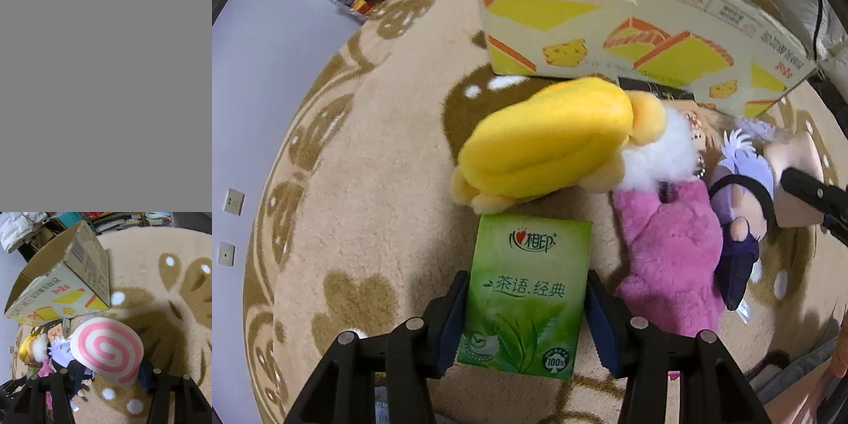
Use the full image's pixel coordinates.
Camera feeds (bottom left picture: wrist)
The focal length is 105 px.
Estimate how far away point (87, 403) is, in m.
0.145
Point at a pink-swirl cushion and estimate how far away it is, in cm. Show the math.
Pixel: (107, 349)
Endpoints: (95, 372), (125, 324)
Apparent span = √((125 - 95)² + (372 - 324)²) = 57 px
Actual span ≈ 5.3 cm
Depth = focal length · actual span / apparent span = 105 · 5.3 / 57 = 9.8 cm
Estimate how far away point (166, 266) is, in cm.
14.9
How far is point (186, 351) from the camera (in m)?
0.108
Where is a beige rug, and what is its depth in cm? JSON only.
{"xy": [144, 262], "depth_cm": 17.0}
